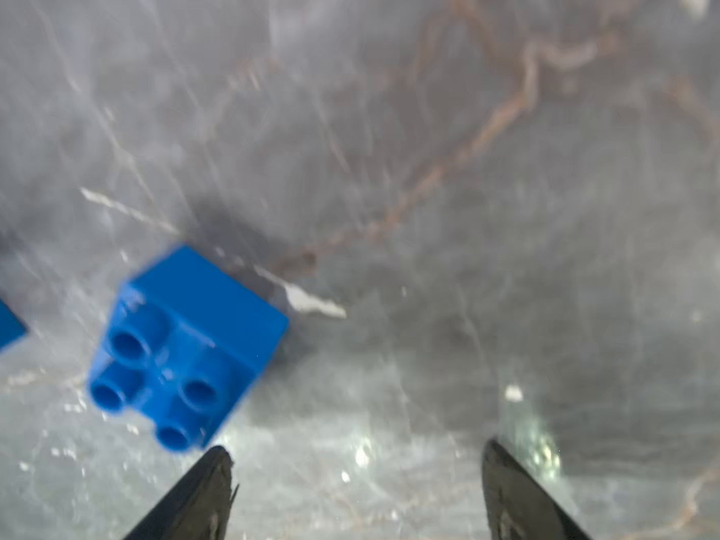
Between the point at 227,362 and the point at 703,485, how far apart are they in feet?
0.406

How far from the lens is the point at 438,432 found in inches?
3.78

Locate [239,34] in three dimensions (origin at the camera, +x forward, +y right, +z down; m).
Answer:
(0.063, -0.022, -0.041)

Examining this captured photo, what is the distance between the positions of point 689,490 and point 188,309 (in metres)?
0.133

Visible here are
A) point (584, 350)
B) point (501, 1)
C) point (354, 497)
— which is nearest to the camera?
point (501, 1)

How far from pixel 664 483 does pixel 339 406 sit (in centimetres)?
8.9

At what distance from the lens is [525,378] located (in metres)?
0.085

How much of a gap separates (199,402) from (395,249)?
5.0 cm

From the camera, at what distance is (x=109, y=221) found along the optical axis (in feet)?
0.272

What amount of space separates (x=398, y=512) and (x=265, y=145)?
11.1 cm

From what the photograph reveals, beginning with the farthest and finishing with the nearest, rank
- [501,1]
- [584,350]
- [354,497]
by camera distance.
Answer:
[354,497] → [584,350] → [501,1]

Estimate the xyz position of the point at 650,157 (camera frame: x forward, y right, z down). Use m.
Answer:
(0.062, 0.052, -0.019)

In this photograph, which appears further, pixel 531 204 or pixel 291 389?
pixel 291 389

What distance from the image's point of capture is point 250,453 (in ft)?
0.364

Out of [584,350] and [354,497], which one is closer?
[584,350]

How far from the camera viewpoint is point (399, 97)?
6.4 centimetres

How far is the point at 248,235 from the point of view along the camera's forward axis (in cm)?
7.9

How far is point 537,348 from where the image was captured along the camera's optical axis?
0.081 m

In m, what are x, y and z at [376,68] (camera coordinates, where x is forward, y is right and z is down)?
(0.062, 0.003, -0.034)

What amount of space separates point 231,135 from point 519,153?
0.057 meters

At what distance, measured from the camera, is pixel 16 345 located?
0.347ft

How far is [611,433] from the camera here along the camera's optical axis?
8.8 centimetres

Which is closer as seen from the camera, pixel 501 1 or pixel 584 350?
pixel 501 1
